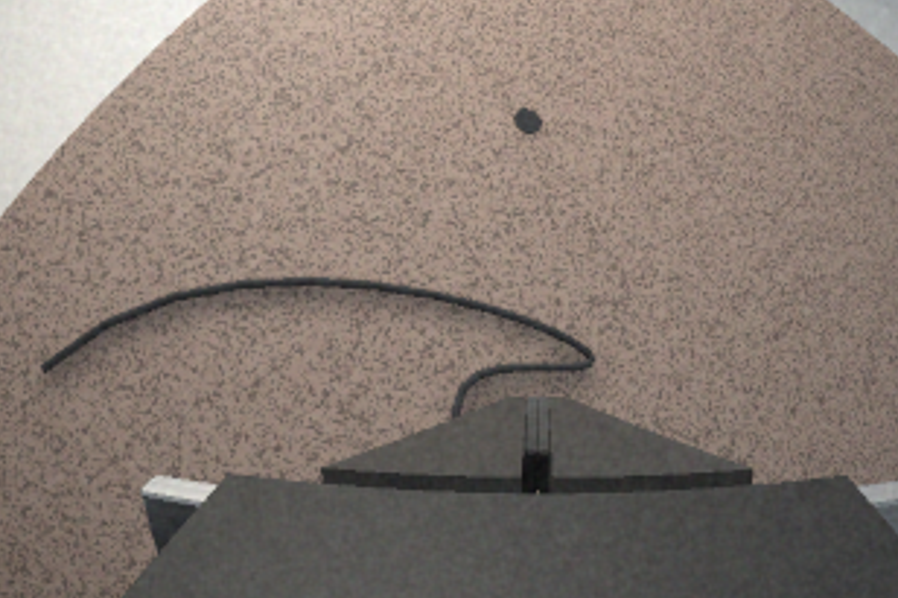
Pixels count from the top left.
If I want the fingers aimed exactly at the coin at (529, 121), how do I shift them without going forward in mm? No need to be exact. Write numbers in words. Left by seven millimetres; up by sixty-nine millimetres.
How far in front of the end effector tip, along its axis, is the coin at (529, 121) in mm? No need to be exact. Write numbers in words. Four hundred millimetres.
Looking at this frame, how far are the fingertips from the spot at pixel (642, 258) in mm? No need to be exact. Write numbers in words. Three hundred eighty millimetres.
I need the approach-axis distance from the fingertips to the spot at pixel (759, 266). [mm] No need to be exact. Write numbers in words. Four hundred five millimetres.
The spot at pixel (742, 243) — left of the gripper or not? Answer yes or no. No.
How much more forward travel do the fingers need to be level with the spot at pixel (742, 243) in mm? No need to be exact. Write numbers in words. Four hundred eleven millimetres.
